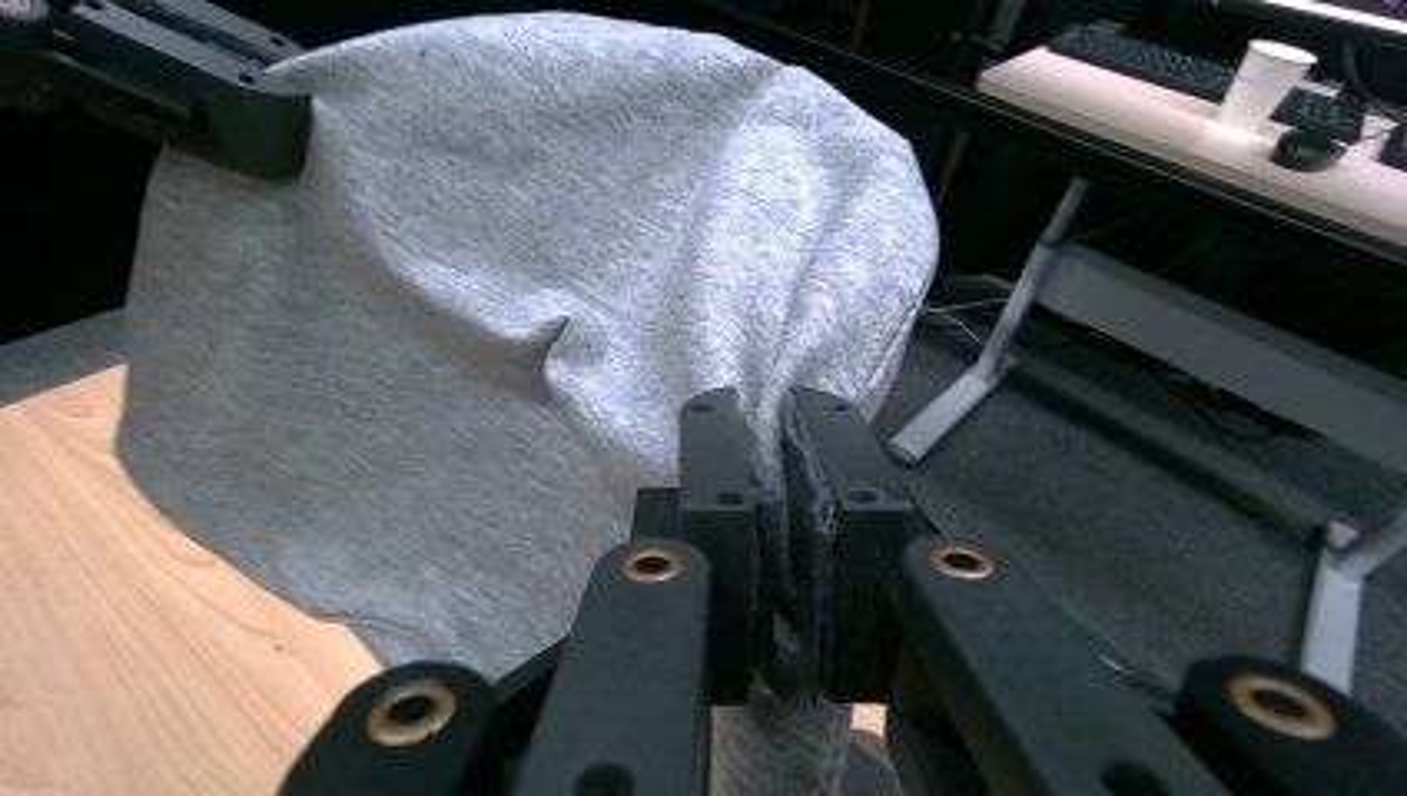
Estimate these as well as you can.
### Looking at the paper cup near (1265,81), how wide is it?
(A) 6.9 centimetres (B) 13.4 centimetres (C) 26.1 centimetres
(A) 6.9 centimetres

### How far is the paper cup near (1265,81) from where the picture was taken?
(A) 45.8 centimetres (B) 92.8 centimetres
(B) 92.8 centimetres

